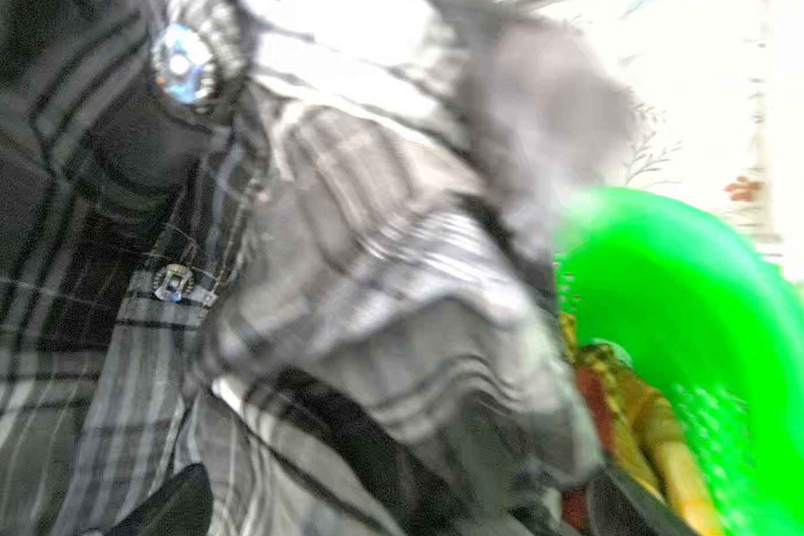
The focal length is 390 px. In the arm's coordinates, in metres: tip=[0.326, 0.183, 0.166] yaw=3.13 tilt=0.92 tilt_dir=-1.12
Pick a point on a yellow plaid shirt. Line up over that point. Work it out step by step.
Yellow plaid shirt: at (643, 406)
Spot straight below the gripper: (545, 445)
Gap right in the image ≈ 0.052 m
Gap up in the image ≈ 0.020 m
Image right, in the arm's axes = (cos(yaw), sin(yaw)) = (cos(3.13), sin(3.13)) = (-1.000, 0.012)
Image up, in the arm's axes = (-sin(yaw), cos(yaw)) = (-0.012, -1.000)
Move = gap right · image right + gap up · image up = 0.052 · (-1.000, 0.012) + 0.020 · (-0.012, -1.000) = (-0.052, -0.019) m
New position = tip + move = (0.326, 0.183) + (-0.052, -0.019) = (0.274, 0.164) m
Distance to move = √((-0.052)² + (-0.019)²) = 0.055 m
Lined up to begin with (within 0.02 m)? 0.055 ≥ 0.02, so no
